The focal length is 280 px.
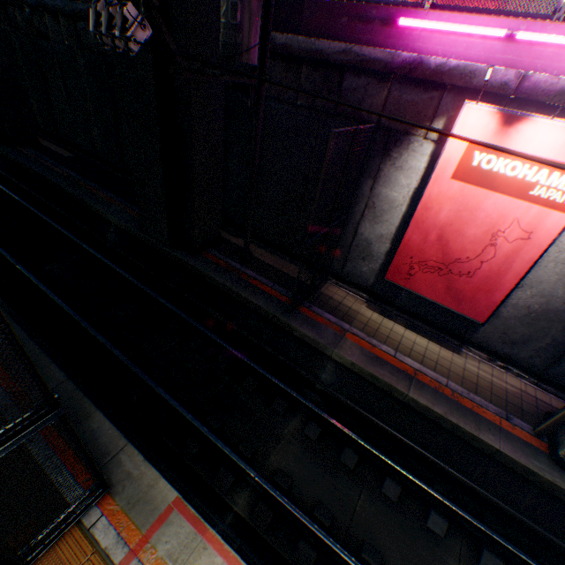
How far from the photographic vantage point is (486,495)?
623cm

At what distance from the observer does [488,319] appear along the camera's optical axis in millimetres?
7043

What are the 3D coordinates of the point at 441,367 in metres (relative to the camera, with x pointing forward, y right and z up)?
(7.60, 4.29, -2.29)

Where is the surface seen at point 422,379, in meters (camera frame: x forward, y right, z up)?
(7.21, 3.57, -2.47)

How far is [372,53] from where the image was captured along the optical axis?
20.8 feet

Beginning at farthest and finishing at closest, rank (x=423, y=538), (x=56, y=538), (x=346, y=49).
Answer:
(x=346, y=49)
(x=423, y=538)
(x=56, y=538)

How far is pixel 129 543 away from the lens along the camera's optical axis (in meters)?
4.07

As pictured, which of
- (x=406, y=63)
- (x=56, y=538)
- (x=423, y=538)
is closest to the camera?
(x=56, y=538)

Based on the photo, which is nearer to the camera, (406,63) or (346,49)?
(406,63)

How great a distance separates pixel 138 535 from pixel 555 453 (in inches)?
324

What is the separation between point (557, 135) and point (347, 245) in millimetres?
5126

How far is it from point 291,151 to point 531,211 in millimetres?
6188

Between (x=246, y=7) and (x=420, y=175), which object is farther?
(x=420, y=175)

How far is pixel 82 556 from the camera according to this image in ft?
12.7

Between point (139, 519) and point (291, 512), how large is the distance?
109 inches

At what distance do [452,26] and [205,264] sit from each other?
27.9 feet

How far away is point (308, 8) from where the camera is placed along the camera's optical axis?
7094 millimetres

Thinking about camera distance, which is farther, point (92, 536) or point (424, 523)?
point (424, 523)

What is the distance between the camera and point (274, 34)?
732 cm

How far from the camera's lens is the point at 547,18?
17.8ft

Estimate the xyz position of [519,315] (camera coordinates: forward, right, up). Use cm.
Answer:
(720, 604, -84)

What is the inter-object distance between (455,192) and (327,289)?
4.60 meters

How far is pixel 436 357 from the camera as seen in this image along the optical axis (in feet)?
25.7
